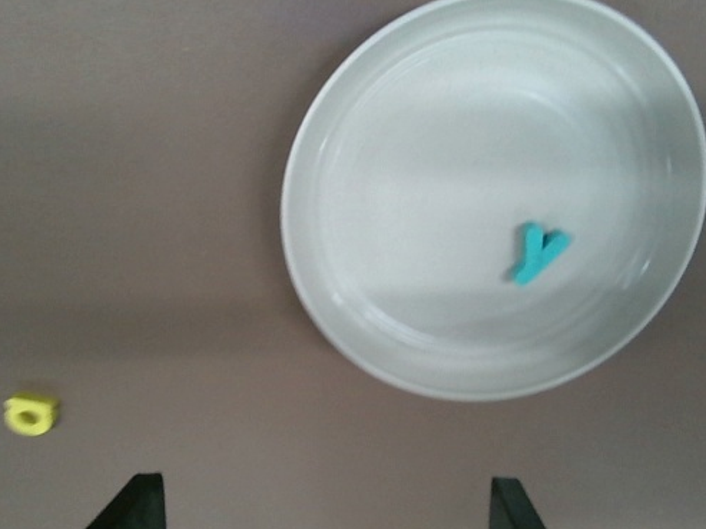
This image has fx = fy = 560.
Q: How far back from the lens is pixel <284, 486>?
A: 35.1cm
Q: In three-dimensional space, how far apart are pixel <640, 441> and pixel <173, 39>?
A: 34.4cm
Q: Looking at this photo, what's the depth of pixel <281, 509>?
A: 35.9cm
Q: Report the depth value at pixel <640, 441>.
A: 33.4cm
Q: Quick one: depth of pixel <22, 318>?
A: 30.9cm
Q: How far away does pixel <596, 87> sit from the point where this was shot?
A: 24.9cm
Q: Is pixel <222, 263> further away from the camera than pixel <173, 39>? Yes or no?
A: Yes
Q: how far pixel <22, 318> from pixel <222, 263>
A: 11.9cm
